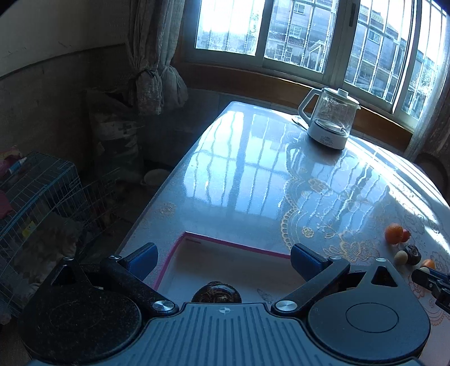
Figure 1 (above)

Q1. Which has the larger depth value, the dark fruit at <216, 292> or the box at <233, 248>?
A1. box

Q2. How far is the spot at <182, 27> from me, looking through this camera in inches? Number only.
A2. 37.2

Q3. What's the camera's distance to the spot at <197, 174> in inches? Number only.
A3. 14.8

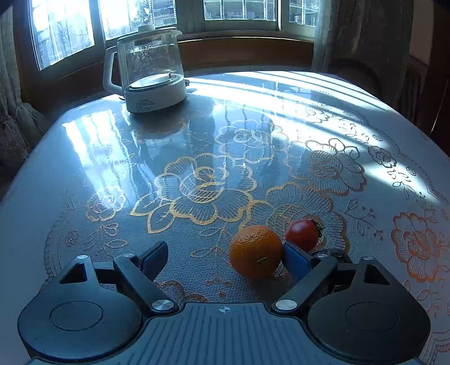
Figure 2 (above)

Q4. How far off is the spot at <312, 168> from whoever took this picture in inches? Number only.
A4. 9.6

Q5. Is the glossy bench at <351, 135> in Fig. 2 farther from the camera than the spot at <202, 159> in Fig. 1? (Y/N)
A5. N.

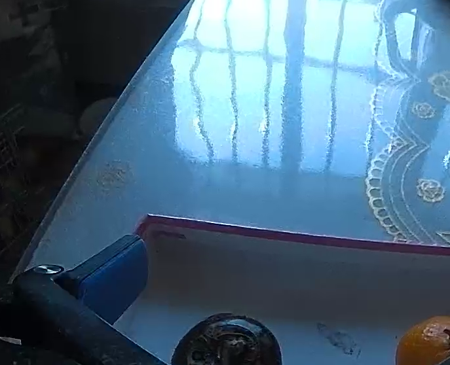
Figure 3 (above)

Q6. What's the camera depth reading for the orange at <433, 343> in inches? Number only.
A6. 7.7

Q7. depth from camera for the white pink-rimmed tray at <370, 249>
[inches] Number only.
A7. 9.6

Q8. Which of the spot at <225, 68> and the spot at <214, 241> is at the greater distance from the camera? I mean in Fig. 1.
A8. spot at <225, 68>

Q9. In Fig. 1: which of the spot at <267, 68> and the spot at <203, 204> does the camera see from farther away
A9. spot at <267, 68>

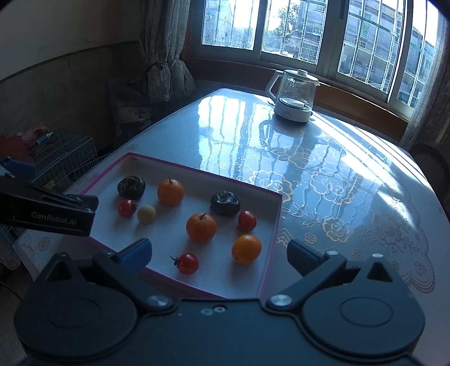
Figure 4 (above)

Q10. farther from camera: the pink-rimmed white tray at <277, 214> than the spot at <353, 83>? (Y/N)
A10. N.

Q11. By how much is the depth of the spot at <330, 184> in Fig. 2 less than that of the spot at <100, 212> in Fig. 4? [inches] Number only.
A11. 2.7

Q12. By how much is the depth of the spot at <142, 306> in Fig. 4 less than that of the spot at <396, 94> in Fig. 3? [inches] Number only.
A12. 13.3

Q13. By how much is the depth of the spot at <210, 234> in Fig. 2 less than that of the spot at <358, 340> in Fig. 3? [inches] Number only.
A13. 1.8

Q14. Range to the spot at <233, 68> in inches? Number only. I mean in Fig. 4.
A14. 45.6

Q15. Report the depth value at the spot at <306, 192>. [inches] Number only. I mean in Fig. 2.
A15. 8.5

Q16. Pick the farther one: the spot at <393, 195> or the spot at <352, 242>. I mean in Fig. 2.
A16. spot at <393, 195>

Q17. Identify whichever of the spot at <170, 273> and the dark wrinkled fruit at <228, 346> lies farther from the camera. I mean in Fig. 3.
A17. spot at <170, 273>

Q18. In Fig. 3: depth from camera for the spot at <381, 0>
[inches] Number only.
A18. 20.7

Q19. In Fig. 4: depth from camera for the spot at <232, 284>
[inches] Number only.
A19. 9.2

